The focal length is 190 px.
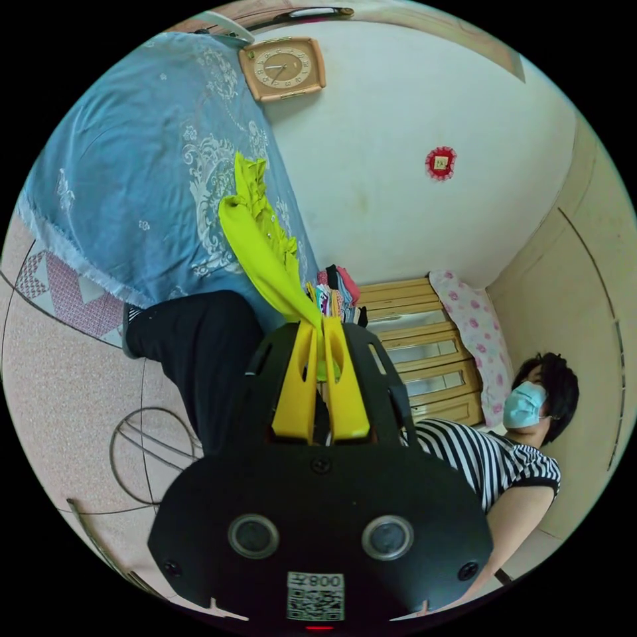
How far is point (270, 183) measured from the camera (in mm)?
712

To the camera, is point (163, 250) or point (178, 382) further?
point (178, 382)

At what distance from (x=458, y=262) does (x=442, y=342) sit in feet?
3.467

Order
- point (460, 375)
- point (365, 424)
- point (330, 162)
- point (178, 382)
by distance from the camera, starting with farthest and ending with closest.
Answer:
point (460, 375) > point (330, 162) > point (178, 382) > point (365, 424)

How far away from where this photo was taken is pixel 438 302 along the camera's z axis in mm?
2045

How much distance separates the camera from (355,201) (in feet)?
4.146

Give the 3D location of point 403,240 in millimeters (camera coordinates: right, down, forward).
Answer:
(821, -832, 1656)

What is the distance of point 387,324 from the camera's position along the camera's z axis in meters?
2.147

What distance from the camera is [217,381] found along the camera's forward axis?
33.1 cm

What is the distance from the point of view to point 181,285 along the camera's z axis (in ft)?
1.280

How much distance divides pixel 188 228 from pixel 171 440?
96.3 cm

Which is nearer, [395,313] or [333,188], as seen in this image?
[333,188]

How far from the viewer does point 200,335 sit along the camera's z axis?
367 mm

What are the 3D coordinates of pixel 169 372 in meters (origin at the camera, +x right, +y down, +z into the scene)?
(-0.411, 0.132, 0.393)

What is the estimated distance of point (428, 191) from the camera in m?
1.122

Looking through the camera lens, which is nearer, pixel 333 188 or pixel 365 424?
pixel 365 424

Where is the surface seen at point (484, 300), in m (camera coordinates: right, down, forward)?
(2.314, -0.320, 2.014)

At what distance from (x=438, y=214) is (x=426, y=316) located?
46.63 inches

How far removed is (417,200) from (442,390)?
1.885 meters

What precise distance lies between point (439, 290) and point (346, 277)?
1288 millimetres

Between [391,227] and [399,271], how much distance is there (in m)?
0.734

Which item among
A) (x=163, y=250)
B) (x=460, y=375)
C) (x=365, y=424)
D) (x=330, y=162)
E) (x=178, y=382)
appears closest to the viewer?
(x=365, y=424)

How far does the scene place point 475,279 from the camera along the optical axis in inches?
88.63
